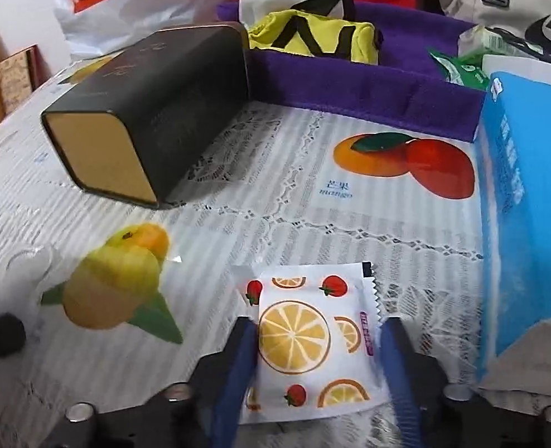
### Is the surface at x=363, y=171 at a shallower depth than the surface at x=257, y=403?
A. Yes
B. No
B

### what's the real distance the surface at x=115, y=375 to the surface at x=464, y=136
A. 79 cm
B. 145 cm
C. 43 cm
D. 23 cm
D

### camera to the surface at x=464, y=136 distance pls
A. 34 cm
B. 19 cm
B

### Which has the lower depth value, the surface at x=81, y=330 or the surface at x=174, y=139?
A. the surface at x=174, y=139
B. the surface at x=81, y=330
B

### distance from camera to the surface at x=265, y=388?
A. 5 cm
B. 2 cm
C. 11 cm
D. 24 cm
C

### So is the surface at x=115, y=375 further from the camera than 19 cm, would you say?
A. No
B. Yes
A

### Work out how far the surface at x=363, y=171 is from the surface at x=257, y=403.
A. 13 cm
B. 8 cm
A

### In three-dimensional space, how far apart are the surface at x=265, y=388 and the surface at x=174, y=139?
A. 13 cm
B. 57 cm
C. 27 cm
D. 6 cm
A

